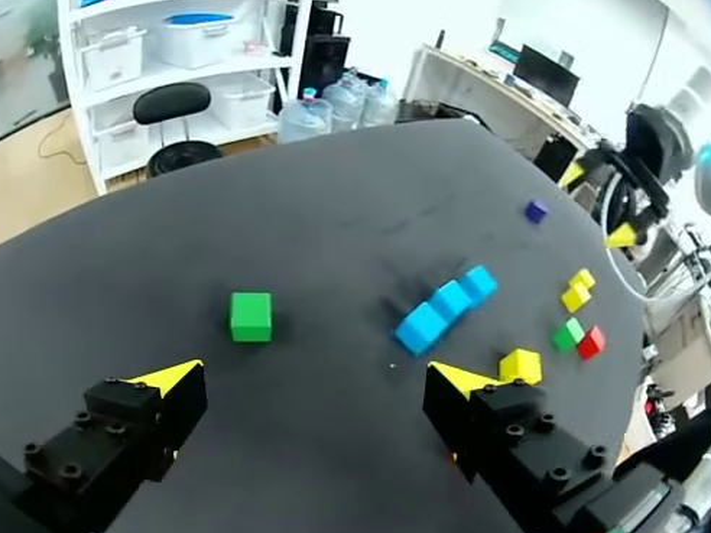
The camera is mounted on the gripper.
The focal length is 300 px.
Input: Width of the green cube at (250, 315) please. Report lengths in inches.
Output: 1.3
